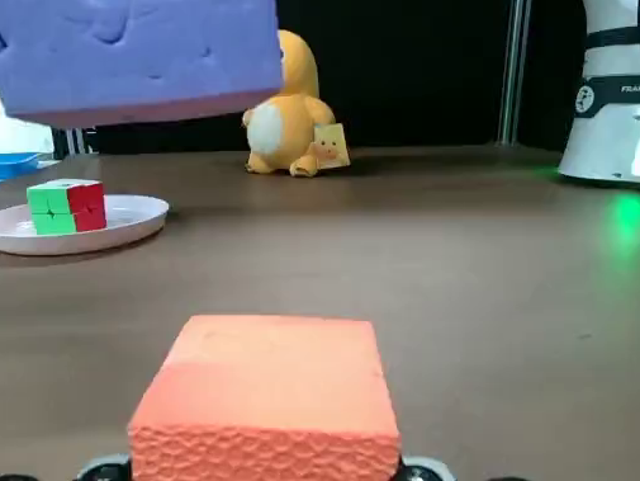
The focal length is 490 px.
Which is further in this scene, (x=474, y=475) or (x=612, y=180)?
(x=612, y=180)

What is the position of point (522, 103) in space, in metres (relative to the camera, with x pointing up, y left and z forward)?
(0.364, -0.540, 1.346)

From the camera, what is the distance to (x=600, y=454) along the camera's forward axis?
183 mm

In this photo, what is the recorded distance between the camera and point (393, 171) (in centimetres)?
89.4

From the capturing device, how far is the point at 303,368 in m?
0.122

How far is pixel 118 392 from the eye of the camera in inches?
8.77

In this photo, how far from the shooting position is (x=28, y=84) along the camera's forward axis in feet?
0.727

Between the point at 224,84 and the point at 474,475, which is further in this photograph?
the point at 224,84

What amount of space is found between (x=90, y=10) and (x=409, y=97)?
1206mm

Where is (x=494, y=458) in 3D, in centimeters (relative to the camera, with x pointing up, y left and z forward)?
(-8.1, -6.5, 18.1)

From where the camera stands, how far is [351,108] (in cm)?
133.5

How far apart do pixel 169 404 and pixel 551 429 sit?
0.162 meters

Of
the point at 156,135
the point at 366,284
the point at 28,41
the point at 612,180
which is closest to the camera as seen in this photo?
the point at 28,41

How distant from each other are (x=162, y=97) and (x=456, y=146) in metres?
1.212

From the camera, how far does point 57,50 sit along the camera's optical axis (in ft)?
0.725

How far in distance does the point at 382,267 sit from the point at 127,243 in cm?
24.3

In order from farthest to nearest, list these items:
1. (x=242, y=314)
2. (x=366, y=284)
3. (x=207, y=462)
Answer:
(x=366, y=284) > (x=242, y=314) > (x=207, y=462)

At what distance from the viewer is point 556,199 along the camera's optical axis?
64.4 cm

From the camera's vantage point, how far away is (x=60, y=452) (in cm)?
18.3

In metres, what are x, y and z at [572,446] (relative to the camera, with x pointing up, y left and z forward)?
(-0.079, -0.097, 0.188)

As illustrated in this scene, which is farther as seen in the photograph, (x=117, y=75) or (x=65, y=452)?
(x=117, y=75)

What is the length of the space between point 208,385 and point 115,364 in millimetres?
159

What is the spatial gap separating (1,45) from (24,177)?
833 mm
